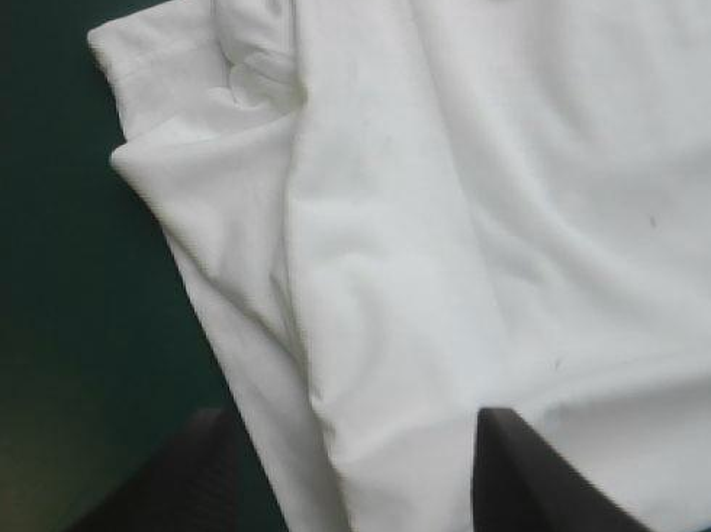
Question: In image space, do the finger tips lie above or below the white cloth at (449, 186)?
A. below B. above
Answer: A

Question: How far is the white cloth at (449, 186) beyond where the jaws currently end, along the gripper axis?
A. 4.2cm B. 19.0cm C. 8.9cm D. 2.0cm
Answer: B

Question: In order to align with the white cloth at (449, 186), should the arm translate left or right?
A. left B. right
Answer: B

